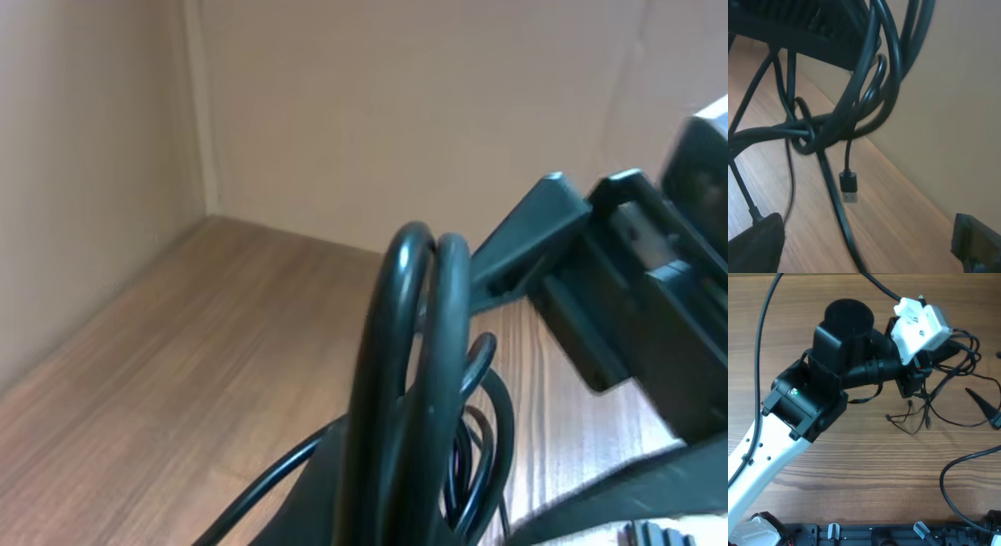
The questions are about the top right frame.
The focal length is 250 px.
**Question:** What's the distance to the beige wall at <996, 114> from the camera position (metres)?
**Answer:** 0.54 metres

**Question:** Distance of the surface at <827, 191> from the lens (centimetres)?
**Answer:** 58 centimetres

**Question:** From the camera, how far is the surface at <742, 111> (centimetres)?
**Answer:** 66 centimetres

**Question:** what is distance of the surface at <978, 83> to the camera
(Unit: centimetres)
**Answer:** 55 centimetres

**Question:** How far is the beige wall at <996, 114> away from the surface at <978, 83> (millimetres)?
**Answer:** 81 millimetres

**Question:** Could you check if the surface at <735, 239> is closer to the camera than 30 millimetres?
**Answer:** nope

